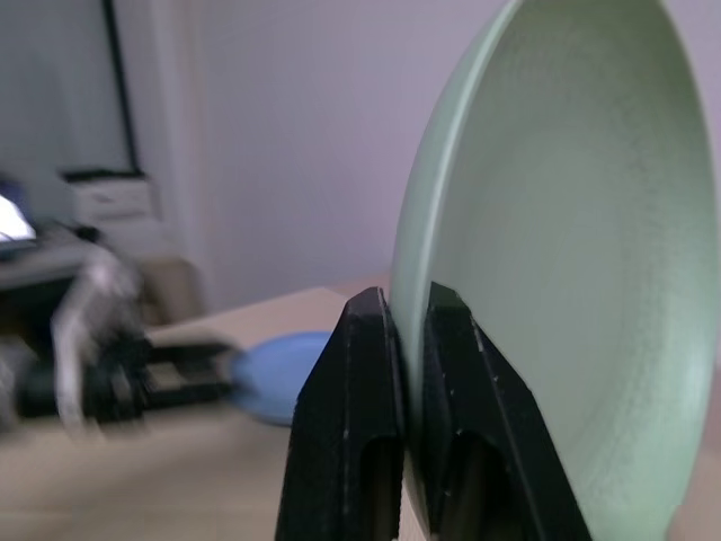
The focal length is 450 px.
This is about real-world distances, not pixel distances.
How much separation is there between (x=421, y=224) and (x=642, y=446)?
0.157 meters

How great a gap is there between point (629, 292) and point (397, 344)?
14.5 cm

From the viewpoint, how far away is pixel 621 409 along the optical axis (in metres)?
0.173

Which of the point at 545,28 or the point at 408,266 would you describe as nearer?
the point at 408,266

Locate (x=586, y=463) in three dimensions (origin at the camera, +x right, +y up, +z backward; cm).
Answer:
(8.3, -7.0, -16.1)

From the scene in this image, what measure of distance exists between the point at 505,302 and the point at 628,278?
79 mm

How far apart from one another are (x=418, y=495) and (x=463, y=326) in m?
0.028

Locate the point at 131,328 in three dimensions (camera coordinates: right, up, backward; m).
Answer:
(-0.151, -0.038, -0.295)

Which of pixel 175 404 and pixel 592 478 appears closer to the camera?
pixel 592 478

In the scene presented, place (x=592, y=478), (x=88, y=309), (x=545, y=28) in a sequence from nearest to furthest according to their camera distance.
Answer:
(x=545, y=28) < (x=592, y=478) < (x=88, y=309)

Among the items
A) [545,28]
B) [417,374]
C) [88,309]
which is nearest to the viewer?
[417,374]

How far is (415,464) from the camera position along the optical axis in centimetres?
7.0

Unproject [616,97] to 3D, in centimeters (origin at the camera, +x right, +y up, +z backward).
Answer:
(8.8, 6.0, -15.1)

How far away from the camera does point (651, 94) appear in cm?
15.7

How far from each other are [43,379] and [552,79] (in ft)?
0.988

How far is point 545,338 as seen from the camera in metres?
0.150

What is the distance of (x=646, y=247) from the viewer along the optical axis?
179 mm

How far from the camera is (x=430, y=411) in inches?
2.59

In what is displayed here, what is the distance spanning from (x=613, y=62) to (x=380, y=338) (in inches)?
5.19

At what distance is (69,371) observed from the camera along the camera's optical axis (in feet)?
0.849

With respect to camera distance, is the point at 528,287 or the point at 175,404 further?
the point at 175,404

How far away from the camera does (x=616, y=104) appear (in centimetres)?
15.3

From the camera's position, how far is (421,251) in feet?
0.239
